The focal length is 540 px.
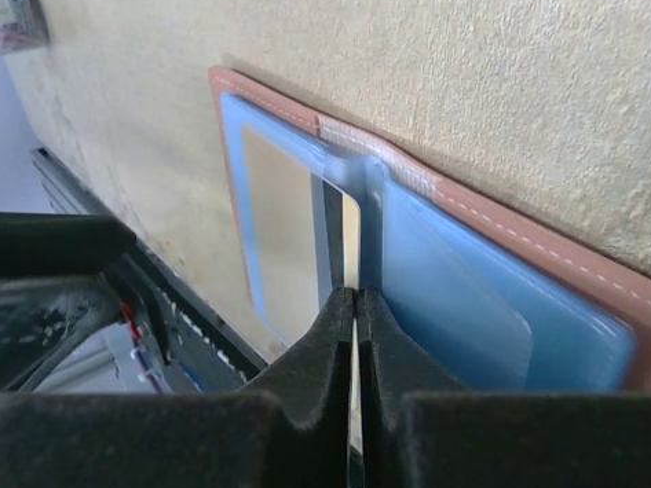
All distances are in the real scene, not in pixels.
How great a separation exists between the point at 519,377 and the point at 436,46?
71 mm

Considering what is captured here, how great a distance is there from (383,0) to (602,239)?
0.07 meters

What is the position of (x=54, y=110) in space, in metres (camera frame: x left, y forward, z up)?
(0.235, 0.481, 0.116)

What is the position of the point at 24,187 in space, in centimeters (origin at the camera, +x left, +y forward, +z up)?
(37.6, 69.4, 7.1)

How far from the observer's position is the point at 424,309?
135 mm

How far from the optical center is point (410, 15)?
0.349ft

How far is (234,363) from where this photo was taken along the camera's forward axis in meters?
0.31

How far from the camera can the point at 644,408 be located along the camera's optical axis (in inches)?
1.27

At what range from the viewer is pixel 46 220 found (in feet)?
0.59

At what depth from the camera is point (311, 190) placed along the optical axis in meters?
0.15

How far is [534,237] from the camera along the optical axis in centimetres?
10.0

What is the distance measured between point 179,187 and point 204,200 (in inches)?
1.21

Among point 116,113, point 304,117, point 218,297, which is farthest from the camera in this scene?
point 116,113

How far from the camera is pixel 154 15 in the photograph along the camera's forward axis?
0.21 m

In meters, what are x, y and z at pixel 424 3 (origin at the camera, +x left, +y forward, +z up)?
(-0.019, 0.103, 0.047)

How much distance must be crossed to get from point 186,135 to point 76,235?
7.3cm

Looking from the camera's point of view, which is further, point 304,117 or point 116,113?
point 116,113

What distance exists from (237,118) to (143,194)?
18.5 centimetres

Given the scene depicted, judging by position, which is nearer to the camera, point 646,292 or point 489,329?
point 646,292

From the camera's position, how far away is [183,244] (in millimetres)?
307

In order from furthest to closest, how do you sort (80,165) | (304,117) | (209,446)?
(80,165)
(304,117)
(209,446)

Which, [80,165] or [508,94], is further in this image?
[80,165]

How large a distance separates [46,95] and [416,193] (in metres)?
0.46
